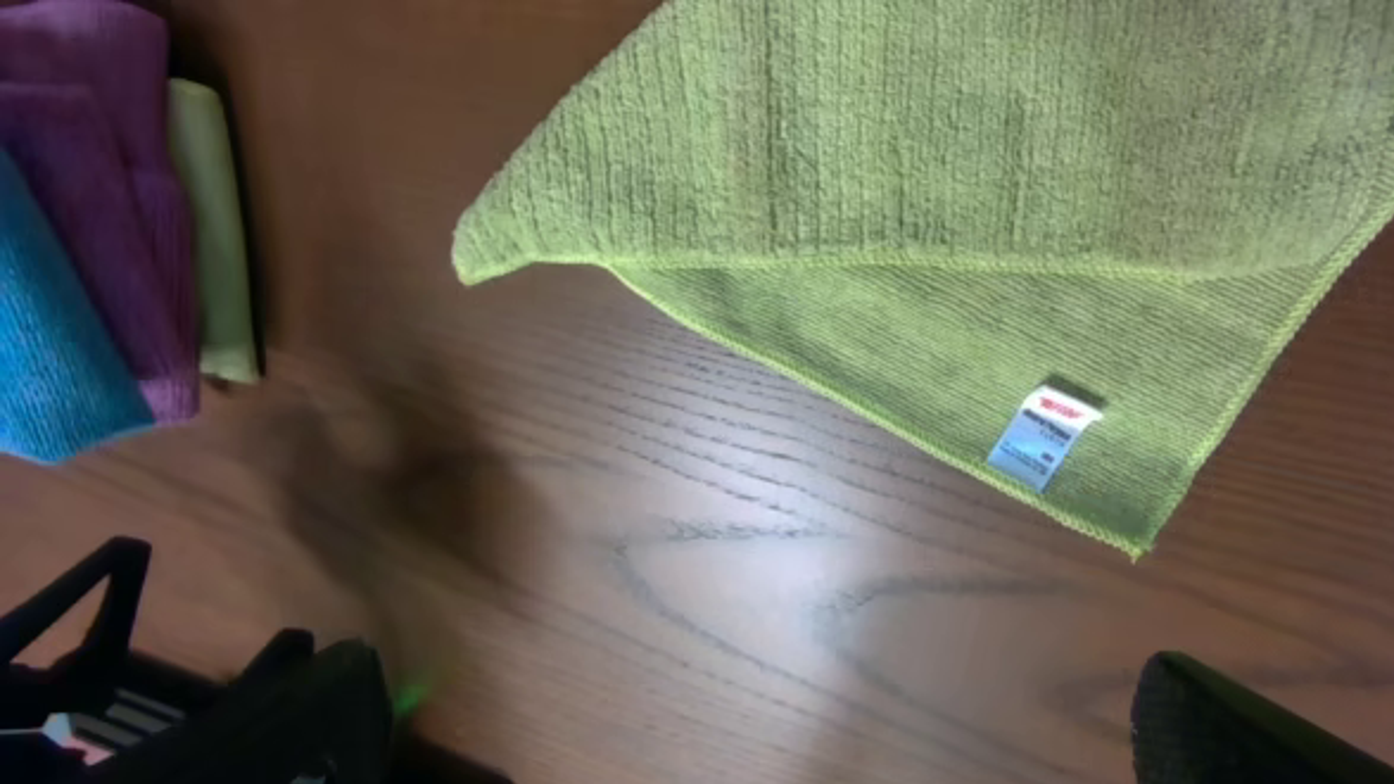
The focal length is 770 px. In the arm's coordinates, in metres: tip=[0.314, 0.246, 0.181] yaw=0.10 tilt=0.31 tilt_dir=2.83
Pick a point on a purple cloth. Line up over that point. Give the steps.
Purple cloth: at (77, 43)
Going straight down, the gripper lands at: (909, 364)
Gap right in the picture ≈ -0.327 m
Gap up in the picture ≈ 0.113 m
Picture right, in the arm's axes = (cos(yaw), sin(yaw)) = (cos(0.10), sin(0.10)) = (0.995, 0.100)
Picture up, in the arm's axes = (-sin(yaw), cos(yaw)) = (-0.100, 0.995)
Move = gap right · picture right + gap up · picture up = -0.327 · (0.995, 0.100) + 0.113 · (-0.100, 0.995) = (-0.337, 0.080) m
Goal = tip + move = (0.314, 0.246) + (-0.337, 0.080) = (-0.023, 0.326) m
Length of the move = √((-0.337)² + 0.080²) = 0.346 m
Lined up before the move (within 0.02 m)? 0.346 ≥ 0.02, so no
